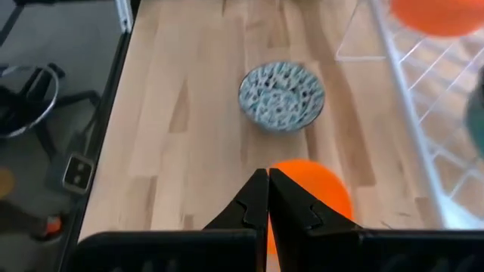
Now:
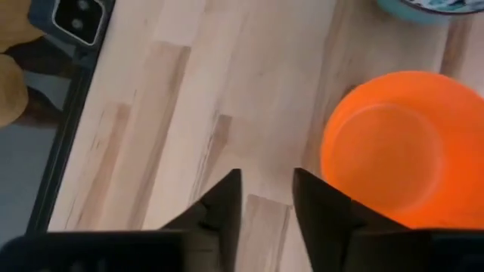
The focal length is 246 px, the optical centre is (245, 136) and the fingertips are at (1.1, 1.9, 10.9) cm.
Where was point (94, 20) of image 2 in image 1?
[87, 174]
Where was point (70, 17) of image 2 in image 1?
[74, 175]
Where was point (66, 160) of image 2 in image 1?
out of view
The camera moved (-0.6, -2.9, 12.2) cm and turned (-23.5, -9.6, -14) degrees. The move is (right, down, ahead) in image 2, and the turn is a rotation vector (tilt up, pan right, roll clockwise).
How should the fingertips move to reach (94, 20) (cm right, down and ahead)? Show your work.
In image 1: (87, 174)
Lens distortion: small
Corrected for the turn = (87, 174) rotated by (23.5, 9.6, 14) degrees = (142, 40)
Shift in x = 142 - 94 = 48 px
Pixels from centre = 142 - 245 = -103 px
Depth = (focal length × move right - pixels from centre × move ahead) / shift = (246 × (-0.6) - (-103) × 12.2) / 48 = (-147.6 - (-1256.6)) / 48 = 1109 / 48 = 23.1 cm
Right of the camera ≈ -14.3 cm
Down from the camera ≈ -11.1 cm
Offset = (right, down, depth) - fingertips = (-14.3, -11.1, 23.1) - (1.1, 1.9, 10.9) = (-15.4, -13.0, 12.2) cm
Between the fingers? no
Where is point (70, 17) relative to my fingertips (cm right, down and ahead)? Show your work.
In image 1: (74, 175)
Lens distortion: small
Corrected for the turn = (74, 175) rotated by (23.5, 9.6, 14) degrees = (130, 38)
Shift in x = 130 - 70 = 60 px
Pixels from centre = 130 - 245 = -115 px
Depth = (focal length × move right - pixels from centre × move ahead) / shift = (246 × (-0.6) - (-115) × 12.2) / 60 = (-147.6 - (-1403)) / 60 = 1255.4 / 60 = 20.9 cm
Right of the camera ≈ -15.1 cm
Down from the camera ≈ -10.2 cm
Offset = (right, down, depth) - fingertips = (-15.1, -10.2, 20.9) - (1.1, 1.9, 10.9) = (-16.2, -12.1, 10.0) cm
Between the fingers? no
